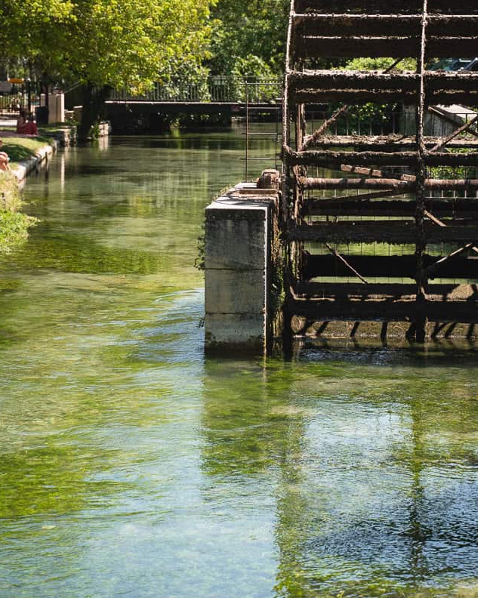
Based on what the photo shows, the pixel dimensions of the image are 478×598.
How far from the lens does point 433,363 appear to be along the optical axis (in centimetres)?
1211

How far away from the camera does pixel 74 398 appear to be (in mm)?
10648

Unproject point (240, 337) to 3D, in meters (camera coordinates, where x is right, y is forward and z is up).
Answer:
(0.01, 12.07, -0.38)

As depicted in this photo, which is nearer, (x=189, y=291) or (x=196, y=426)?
(x=196, y=426)

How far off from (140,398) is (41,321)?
3.40 meters

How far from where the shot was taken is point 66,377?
11344mm

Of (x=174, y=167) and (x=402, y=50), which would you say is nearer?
(x=402, y=50)

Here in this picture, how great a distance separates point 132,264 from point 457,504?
10274 millimetres

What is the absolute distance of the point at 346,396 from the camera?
35.6ft

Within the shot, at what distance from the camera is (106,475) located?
864 cm

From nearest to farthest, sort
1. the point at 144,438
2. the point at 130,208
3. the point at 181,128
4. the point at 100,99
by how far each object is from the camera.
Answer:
the point at 144,438 → the point at 130,208 → the point at 100,99 → the point at 181,128

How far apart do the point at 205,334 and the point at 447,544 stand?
5.06 metres

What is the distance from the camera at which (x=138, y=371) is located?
1157cm

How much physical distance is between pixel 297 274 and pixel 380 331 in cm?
199

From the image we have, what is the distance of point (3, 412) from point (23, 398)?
1.44 feet

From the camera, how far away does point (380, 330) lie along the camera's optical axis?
1319cm

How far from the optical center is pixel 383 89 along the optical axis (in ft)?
45.8

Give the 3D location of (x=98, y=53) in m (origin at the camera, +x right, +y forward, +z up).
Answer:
(-4.27, 37.26, 7.47)

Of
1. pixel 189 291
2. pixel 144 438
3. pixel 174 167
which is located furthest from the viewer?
pixel 174 167

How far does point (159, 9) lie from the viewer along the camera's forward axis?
39182mm

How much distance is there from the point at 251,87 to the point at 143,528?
1956 inches

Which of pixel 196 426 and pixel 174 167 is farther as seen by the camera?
pixel 174 167

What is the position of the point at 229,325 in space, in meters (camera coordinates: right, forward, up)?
(-0.09, 12.03, -0.26)
